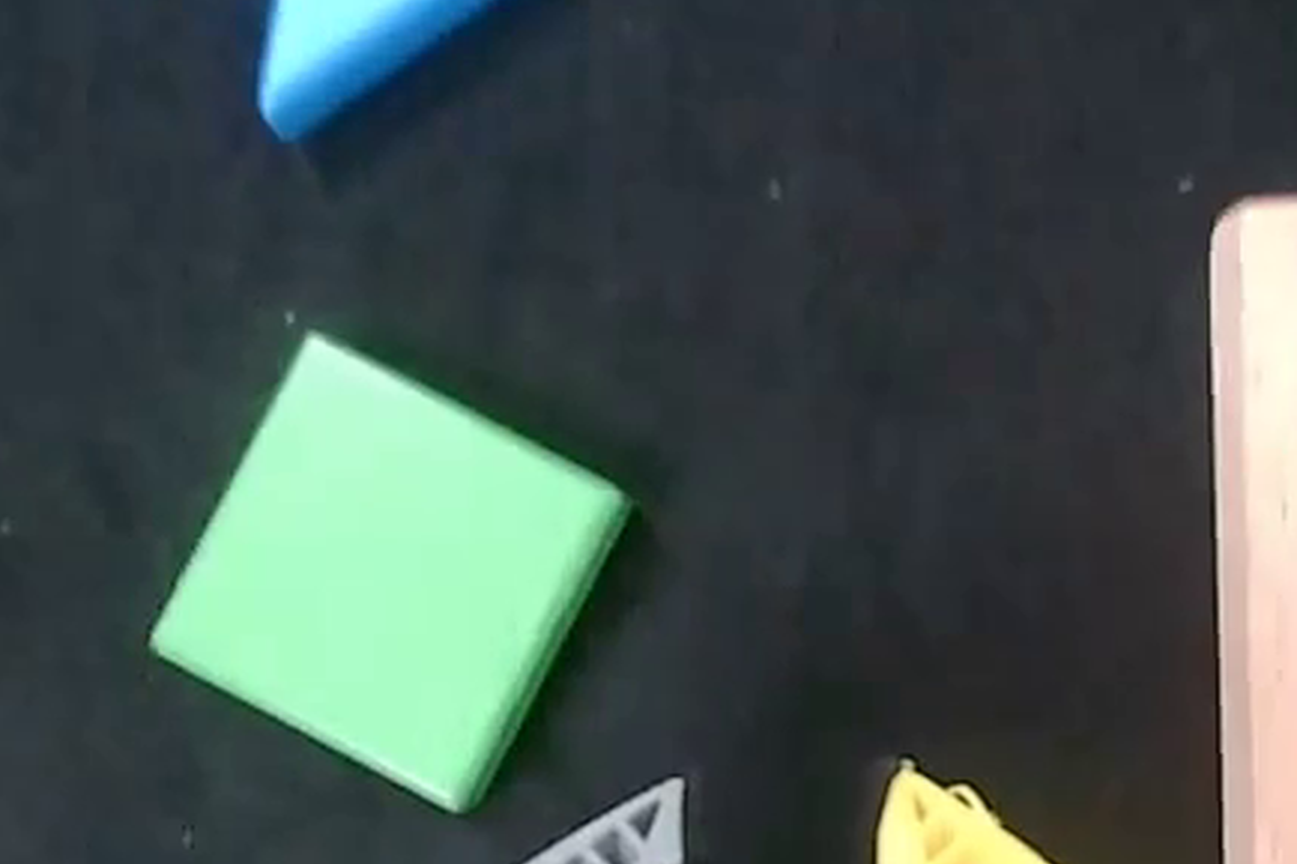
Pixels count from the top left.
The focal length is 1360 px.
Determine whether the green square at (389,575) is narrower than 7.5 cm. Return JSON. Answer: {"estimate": true}
